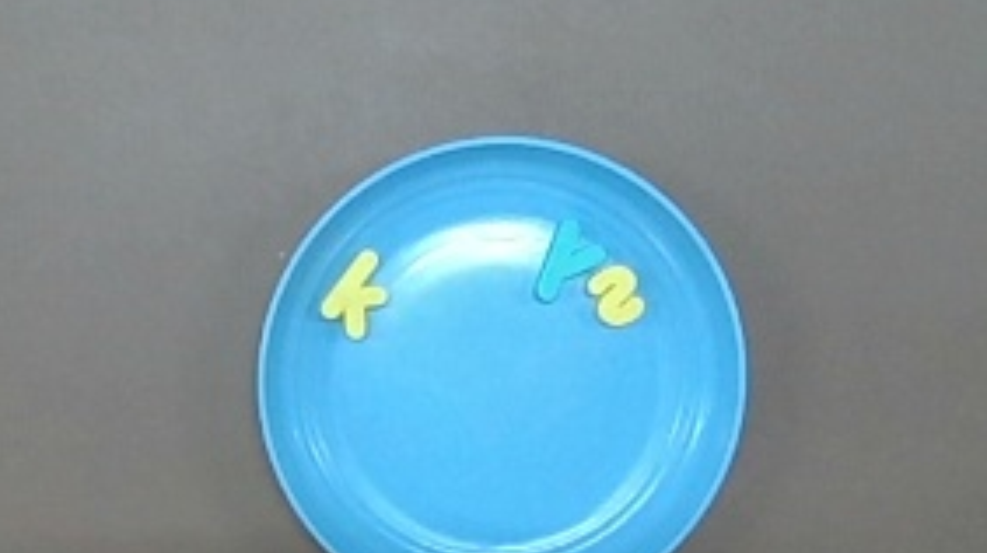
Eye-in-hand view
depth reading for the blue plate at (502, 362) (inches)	22
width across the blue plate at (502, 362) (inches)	8
